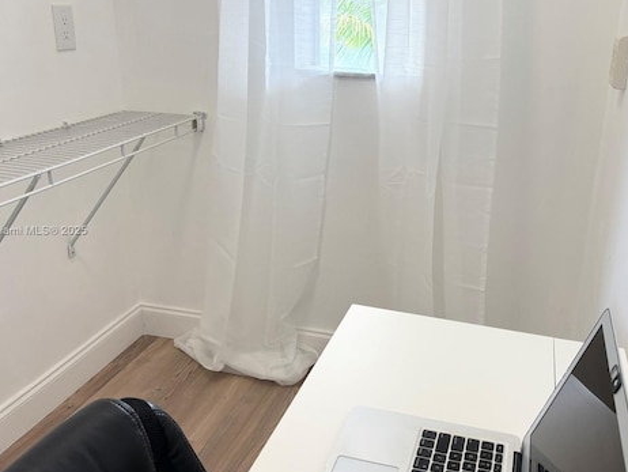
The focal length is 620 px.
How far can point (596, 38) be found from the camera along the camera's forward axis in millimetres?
1742

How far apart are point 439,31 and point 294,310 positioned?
1.13 m

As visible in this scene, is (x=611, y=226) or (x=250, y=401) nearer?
(x=611, y=226)

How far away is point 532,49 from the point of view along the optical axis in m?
1.81

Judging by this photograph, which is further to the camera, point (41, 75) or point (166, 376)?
point (166, 376)

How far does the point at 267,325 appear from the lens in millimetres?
2265

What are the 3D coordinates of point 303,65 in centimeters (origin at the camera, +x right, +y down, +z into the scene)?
(-3, -54, 196)

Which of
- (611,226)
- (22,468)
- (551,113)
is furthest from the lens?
(551,113)

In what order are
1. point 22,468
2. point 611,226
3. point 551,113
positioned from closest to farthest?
point 22,468, point 611,226, point 551,113

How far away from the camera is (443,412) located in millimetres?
1016

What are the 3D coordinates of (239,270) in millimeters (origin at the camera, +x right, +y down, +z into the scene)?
(-261, 120, 2210)

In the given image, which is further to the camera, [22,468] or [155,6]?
[155,6]

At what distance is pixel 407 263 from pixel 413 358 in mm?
864

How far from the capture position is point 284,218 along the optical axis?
6.95ft

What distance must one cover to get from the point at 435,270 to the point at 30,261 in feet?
4.28

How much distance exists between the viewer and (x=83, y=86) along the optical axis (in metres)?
2.10

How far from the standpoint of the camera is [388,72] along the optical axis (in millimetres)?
1875

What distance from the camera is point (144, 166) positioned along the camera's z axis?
7.73 feet

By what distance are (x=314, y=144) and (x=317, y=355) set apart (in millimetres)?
816

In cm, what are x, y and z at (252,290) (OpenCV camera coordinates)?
(-22, 19, 223)

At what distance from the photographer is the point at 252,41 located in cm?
197

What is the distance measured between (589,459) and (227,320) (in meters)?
1.71

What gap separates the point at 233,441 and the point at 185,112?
115cm
